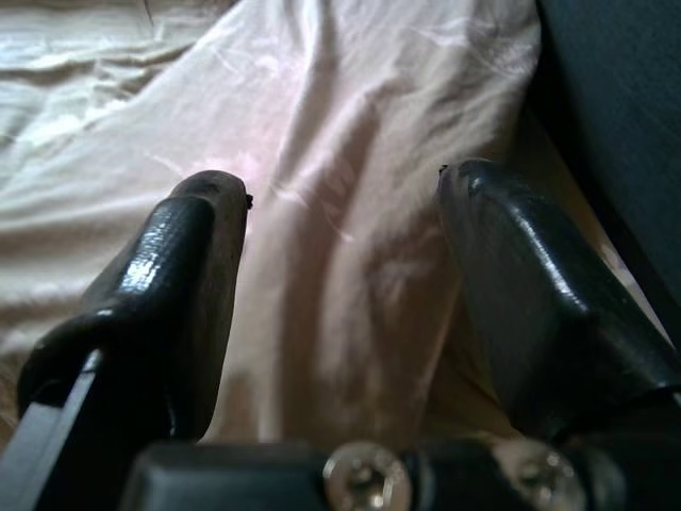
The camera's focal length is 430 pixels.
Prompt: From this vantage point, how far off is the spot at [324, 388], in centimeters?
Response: approx. 20.3 centimeters

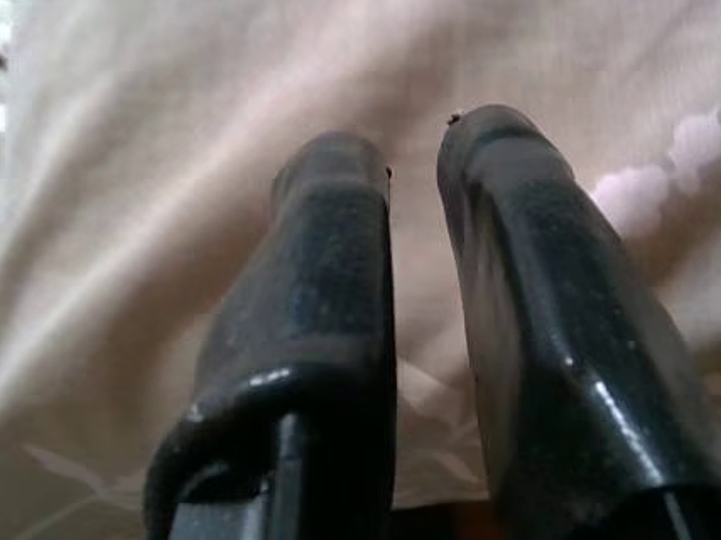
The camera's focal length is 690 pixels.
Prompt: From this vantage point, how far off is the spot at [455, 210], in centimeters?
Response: approx. 9.3 centimeters

